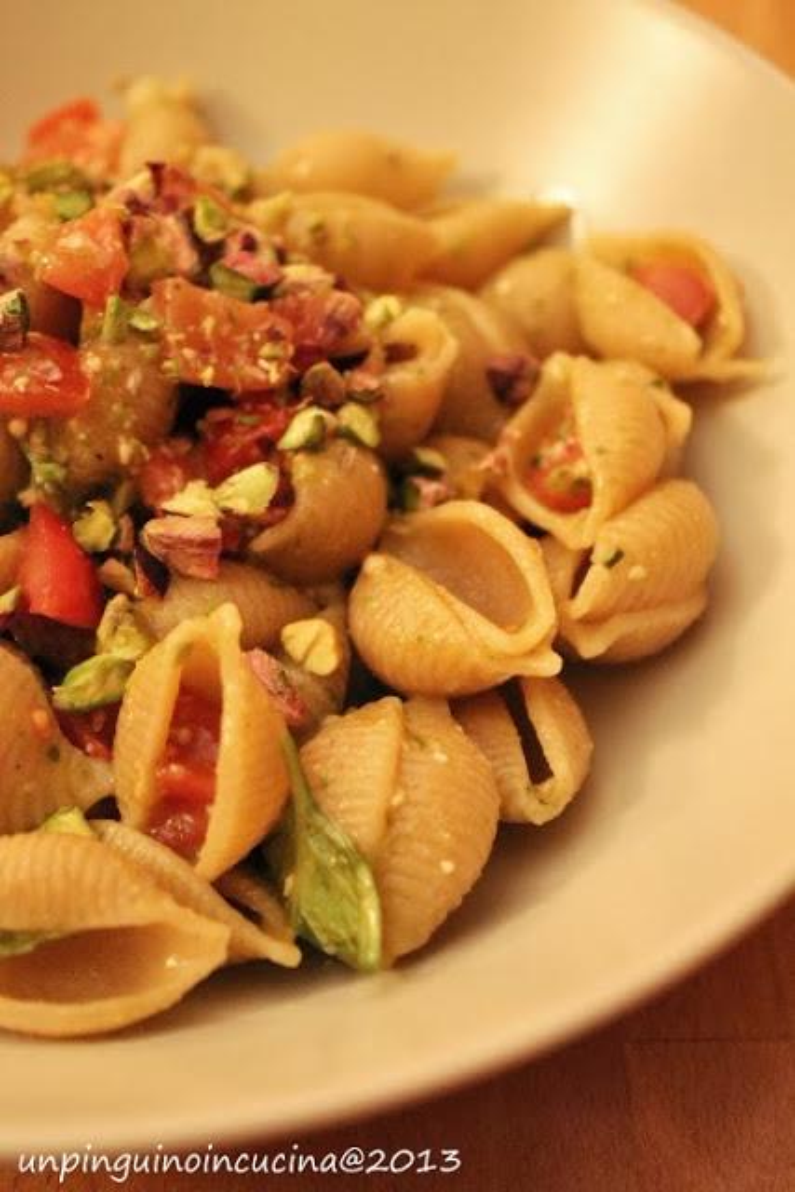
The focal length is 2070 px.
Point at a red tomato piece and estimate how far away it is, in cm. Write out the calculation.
Pixel: (220, 338)
Edges: (153, 302), (287, 373)
Size in pixels = √((287 − 153)² + (373 − 302)²) = 152 px
Real size ≈ 2.0 cm
Distance from the camera = focal length × real size ÷ size in pixels = 2070 × 2.0 ÷ 152 = 27.2 cm
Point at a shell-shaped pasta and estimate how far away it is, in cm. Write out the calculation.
Pixel: (239, 736)
Edges: (183, 623), (229, 866)
Size in pixels = √((229 − 183)² + (866 − 623)²) = 247 px
Real size ≈ 3.0 cm
Distance from the camera = focal length × real size ÷ size in pixels = 2070 × 3.0 ÷ 247 = 25.1 cm
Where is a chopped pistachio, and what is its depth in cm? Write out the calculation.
Pixel: (94, 684)
Edges: (53, 703), (133, 663)
Size in pixels = √((133 − 53)² + (703 − 663)²) = 89 px
Real size ≈ 1.1 cm
Distance from the camera = focal length × real size ÷ size in pixels = 2070 × 1.1 ÷ 89 = 25.6 cm
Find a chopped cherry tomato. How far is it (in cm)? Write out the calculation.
Pixel: (187, 773)
Edges: (175, 850), (200, 695)
Size in pixels = √((200 − 175)² + (850 − 695)²) = 157 px
Real size ≈ 1.9 cm
Distance from the camera = focal length × real size ÷ size in pixels = 2070 × 1.9 ÷ 157 = 25.1 cm
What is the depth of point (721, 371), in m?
0.310
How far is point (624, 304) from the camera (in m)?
0.315
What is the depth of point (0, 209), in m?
0.299
